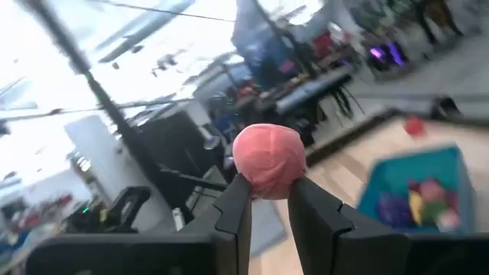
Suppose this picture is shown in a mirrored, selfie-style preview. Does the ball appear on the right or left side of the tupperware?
right
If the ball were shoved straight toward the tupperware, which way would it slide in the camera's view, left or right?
right
